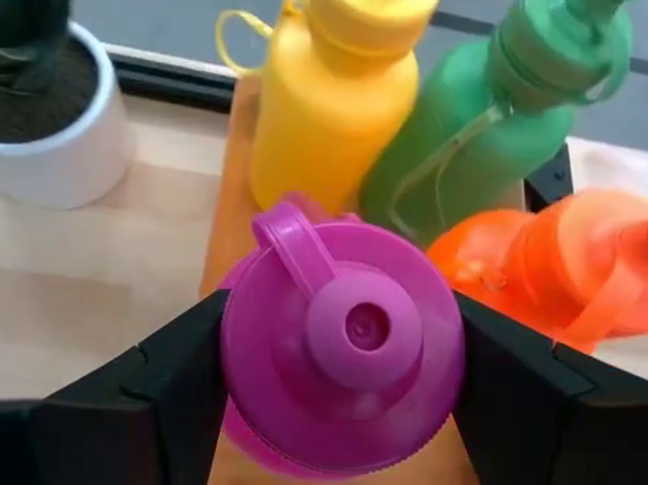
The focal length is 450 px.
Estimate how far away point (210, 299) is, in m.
0.098
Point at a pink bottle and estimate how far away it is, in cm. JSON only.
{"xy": [343, 354], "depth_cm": 7.4}
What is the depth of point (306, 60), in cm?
18.6
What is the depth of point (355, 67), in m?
0.177
